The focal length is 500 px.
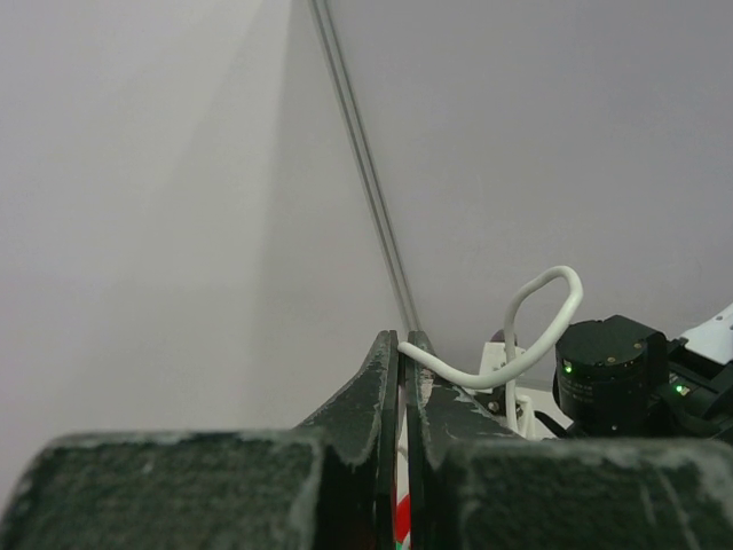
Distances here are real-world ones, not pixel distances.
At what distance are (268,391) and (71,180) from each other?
0.45 m

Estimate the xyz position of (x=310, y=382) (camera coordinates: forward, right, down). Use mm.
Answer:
(971, -105, 208)

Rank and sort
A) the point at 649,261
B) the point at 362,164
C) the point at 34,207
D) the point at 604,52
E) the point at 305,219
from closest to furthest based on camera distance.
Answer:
the point at 34,207, the point at 604,52, the point at 649,261, the point at 305,219, the point at 362,164

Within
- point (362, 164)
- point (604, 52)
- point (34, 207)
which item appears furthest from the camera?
point (362, 164)

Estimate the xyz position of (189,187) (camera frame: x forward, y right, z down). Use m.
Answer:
(0.775, -0.266, -0.133)

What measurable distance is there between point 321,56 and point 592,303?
0.71 m

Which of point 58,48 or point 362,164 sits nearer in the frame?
point 58,48

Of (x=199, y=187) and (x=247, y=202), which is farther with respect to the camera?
(x=247, y=202)

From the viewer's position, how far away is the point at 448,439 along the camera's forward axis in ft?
0.23

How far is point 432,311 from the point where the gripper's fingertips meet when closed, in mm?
1026

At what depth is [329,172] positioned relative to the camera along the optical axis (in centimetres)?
99.4

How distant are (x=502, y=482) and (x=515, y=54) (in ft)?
2.86

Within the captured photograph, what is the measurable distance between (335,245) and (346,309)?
0.14 metres

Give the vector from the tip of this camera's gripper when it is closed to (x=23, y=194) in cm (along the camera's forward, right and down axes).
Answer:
(47.0, -41.5, -11.5)

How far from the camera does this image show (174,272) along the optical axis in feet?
2.49

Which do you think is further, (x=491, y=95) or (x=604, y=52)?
(x=491, y=95)

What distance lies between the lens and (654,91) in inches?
27.26

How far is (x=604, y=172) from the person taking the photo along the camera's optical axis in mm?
789

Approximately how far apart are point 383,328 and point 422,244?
213 mm

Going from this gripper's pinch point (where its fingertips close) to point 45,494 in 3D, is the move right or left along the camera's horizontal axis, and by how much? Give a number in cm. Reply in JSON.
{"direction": "left", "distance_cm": 3.2}

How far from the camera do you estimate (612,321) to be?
0.32 m

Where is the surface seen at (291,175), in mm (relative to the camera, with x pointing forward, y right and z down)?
(924, -135, -182)

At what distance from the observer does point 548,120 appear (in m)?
0.80

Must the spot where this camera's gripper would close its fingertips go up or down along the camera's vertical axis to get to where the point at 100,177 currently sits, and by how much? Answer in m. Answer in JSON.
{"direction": "up", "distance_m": 0.148}

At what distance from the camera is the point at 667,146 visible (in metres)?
0.71

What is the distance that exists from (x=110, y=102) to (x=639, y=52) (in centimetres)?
74.2

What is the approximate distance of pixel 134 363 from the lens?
0.72 m
